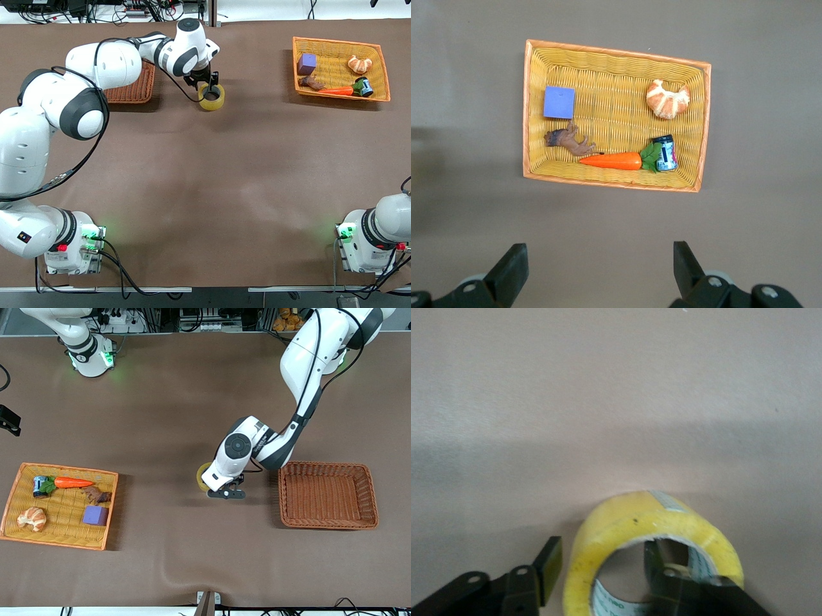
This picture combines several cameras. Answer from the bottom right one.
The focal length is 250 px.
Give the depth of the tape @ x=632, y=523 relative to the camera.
13.6 cm

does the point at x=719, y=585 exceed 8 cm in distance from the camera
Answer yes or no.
Yes

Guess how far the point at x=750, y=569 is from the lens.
20.0 cm

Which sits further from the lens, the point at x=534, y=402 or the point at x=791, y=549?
The point at x=791, y=549

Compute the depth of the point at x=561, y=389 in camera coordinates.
16.9 cm

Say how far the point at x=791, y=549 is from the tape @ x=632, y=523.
15.3 cm

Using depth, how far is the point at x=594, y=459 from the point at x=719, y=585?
11.0 cm

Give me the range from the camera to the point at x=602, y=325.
16.6 cm

